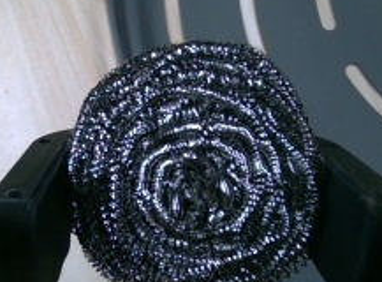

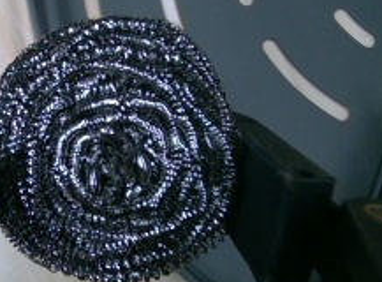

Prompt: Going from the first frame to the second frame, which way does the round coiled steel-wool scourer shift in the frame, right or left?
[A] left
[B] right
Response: [A]

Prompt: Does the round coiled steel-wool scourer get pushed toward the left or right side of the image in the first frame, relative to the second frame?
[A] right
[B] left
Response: [A]

